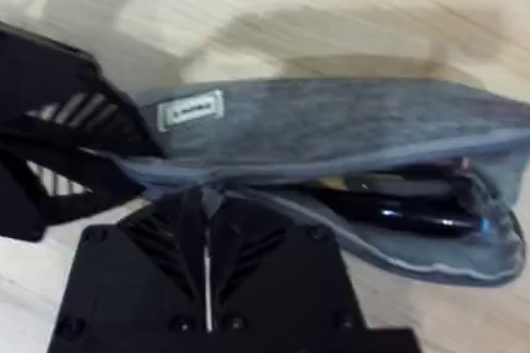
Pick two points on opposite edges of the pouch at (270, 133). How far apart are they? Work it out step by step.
True size ≈ 22.9 cm
Endpoints: (135, 94), (514, 203)
Size in the image = √((514 - 135)² + (203 - 94)²) = 394 px
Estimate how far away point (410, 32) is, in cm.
27.2
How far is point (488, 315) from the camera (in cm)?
30.2
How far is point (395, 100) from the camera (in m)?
0.213
